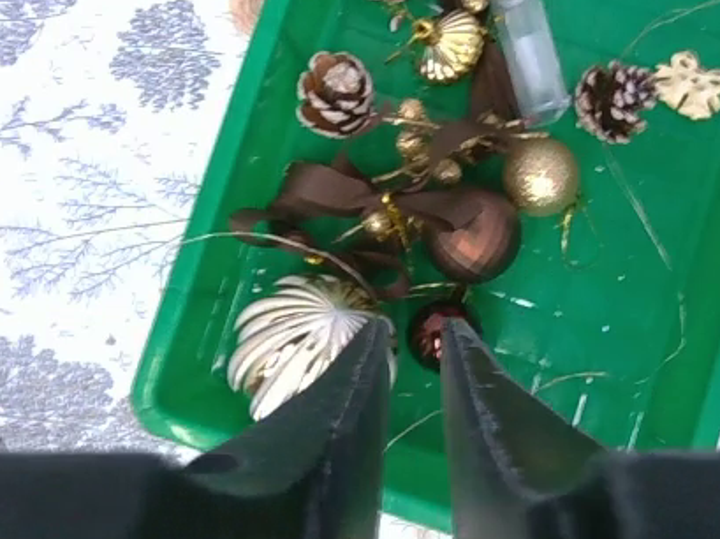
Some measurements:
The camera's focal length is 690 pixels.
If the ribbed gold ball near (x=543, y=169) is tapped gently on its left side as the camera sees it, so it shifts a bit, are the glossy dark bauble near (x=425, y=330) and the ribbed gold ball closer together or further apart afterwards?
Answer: further apart
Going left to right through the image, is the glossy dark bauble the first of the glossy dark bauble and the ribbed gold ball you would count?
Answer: yes
